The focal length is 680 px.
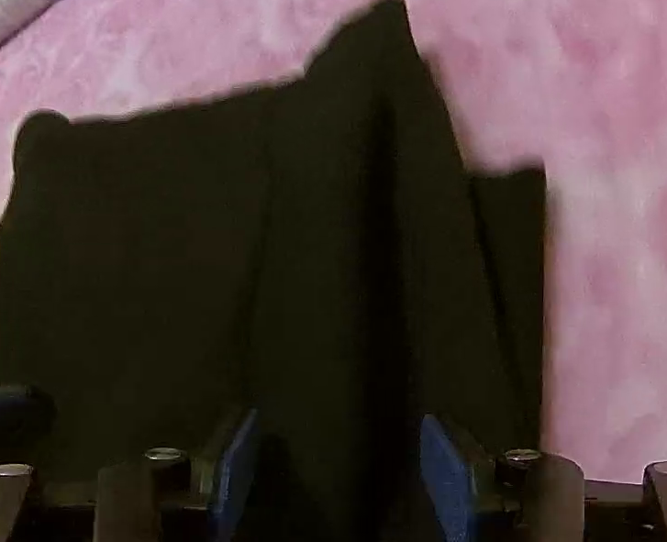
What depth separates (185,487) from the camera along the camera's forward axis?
97mm

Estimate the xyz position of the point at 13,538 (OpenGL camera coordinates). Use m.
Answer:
(-0.038, -0.032, -0.072)

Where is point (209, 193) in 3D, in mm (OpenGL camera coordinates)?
(-47, 29, -258)

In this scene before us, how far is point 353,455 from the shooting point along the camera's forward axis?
159 mm

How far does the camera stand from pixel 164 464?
9.6cm

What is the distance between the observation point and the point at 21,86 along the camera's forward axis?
66.5cm

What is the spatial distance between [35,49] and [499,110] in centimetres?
65.3

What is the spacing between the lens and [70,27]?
2.249 feet

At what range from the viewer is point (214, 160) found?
0.265 metres

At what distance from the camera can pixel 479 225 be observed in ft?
0.676

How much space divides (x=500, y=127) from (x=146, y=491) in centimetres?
19.9

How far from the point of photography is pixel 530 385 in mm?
170

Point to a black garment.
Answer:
[241,249]

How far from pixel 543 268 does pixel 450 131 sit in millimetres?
65

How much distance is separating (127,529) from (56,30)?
75.9 cm
